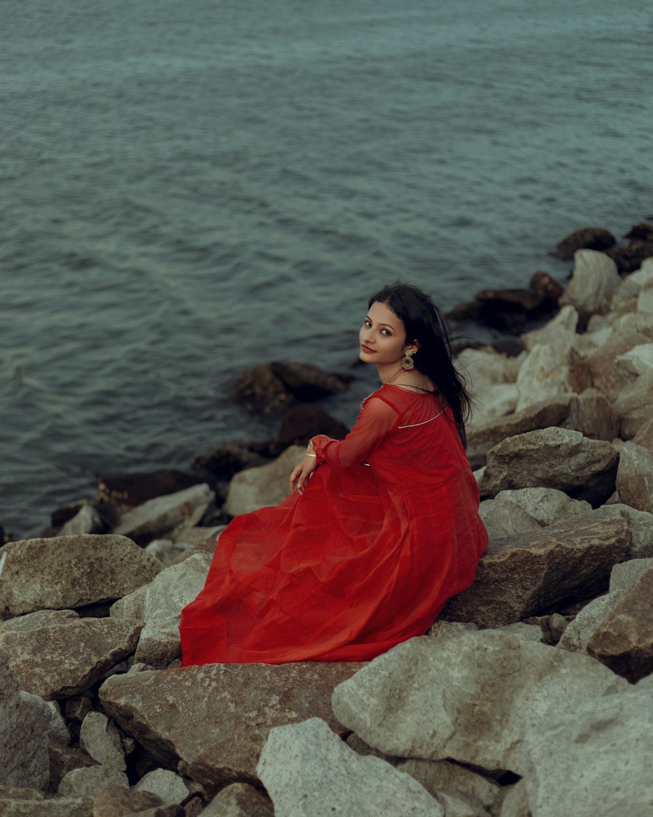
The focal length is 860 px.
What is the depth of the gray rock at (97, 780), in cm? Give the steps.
Edge pixels: (56, 792), (128, 779)
True size ≈ 32.9 cm
Size in the image = sqrt((128 - 56)^2 + (792 - 779)^2) = 73 px
Distance from the camera = focal length * true size / size in the image = 860 * 32.9 / 73 = 387.6 cm
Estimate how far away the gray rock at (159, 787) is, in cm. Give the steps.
Edge pixels: (144, 775), (186, 798)
True size ≈ 21.0 cm
Size in the image = sqrt((186 - 144)^2 + (798 - 775)^2) = 48 px
Distance from the camera = focal length * true size / size in the image = 860 * 21.0 / 48 = 376.2 cm
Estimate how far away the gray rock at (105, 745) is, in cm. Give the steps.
Edge pixels: (82, 722), (126, 766)
True size ≈ 30.4 cm
Size in the image = sqrt((126 - 82)^2 + (766 - 722)^2) = 62 px
Distance from the camera = focal length * true size / size in the image = 860 * 30.4 / 62 = 421.7 cm
